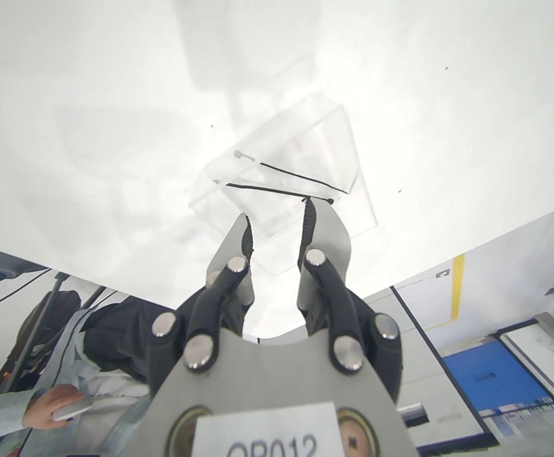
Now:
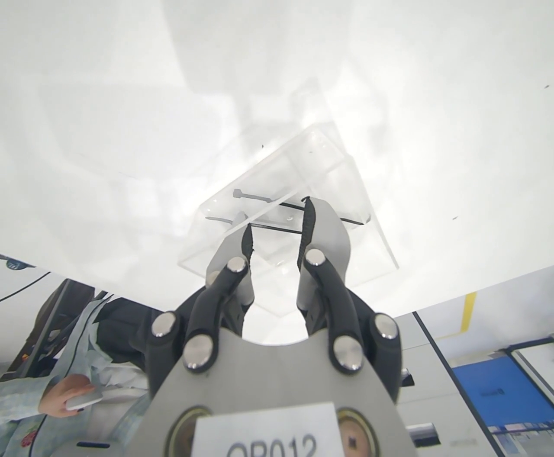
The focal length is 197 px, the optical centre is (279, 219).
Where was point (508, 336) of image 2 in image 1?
[495, 321]
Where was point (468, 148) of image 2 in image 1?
[393, 123]
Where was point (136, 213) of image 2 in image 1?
[102, 193]
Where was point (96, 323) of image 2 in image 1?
[82, 332]
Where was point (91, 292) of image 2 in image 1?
[77, 302]
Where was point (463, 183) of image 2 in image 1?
[397, 156]
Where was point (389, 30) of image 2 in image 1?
[301, 21]
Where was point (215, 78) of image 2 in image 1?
[158, 63]
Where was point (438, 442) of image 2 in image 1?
[426, 420]
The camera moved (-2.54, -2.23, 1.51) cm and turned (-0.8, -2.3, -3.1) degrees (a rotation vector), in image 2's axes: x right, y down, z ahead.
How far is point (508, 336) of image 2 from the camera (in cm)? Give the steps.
Match in image 1: (495, 321)
Lens distortion: small
Without the rotation = (495, 321) rotated by (0.8, 2.3, 3.1) degrees = (505, 334)
Shift in x = 505 − 508 = -3 px, too small to triangulate
Depth ≈ 257.6 cm
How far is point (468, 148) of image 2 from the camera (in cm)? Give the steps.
Match in image 1: (393, 123)
Lens distortion: small
Without the rotation = (393, 123) rotated by (0.8, 2.3, 3.1) degrees = (410, 124)
Shift in x = 410 − 468 = -58 px
Pixels from centre = 410 − 279 = 131 px
Depth = (focal length × move right − pixels from centre × move ahead) / shift = (197 × (-2.54) − 131 × 1.51) / (-58) = (-500.38 − 197.81) / (-58) = -698.19 / (-58) = 12.0 cm
